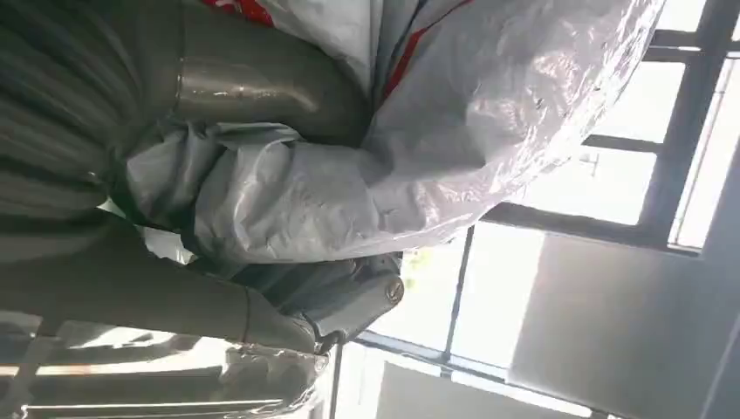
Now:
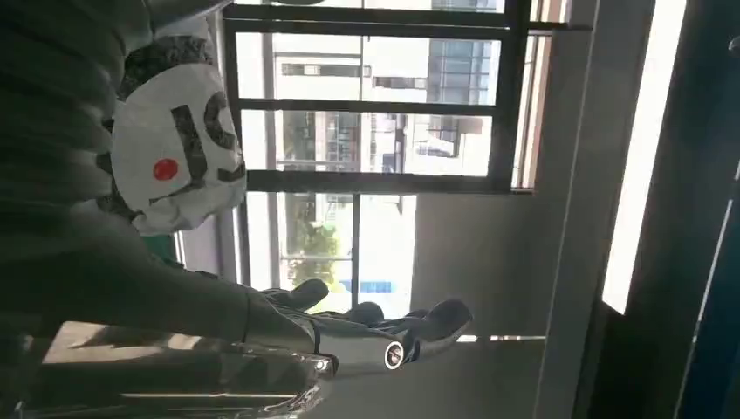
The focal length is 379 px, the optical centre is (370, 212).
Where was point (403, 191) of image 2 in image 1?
[526, 226]
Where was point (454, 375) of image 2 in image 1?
out of view
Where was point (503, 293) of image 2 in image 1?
[636, 370]
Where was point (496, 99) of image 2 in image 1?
[667, 135]
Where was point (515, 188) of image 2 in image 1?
[671, 244]
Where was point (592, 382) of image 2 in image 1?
out of view
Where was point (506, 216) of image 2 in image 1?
[655, 277]
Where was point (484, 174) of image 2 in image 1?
[635, 223]
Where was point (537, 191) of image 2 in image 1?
[706, 254]
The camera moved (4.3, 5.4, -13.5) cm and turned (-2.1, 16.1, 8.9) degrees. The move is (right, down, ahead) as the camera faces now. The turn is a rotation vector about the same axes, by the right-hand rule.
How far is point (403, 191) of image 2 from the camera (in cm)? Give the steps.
Match in image 1: (526, 226)
Lens distortion: small
Corrected for the turn = (526, 226) rotated by (2.1, -16.1, -8.9) degrees = (411, 197)
Disparity in x = 411 - 403 = 8 px, too small to triangulate
Depth ~ 260.1 cm
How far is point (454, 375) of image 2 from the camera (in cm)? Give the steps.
Match in image 1: out of view, so can't triangulate
Depth ~ 288.9 cm
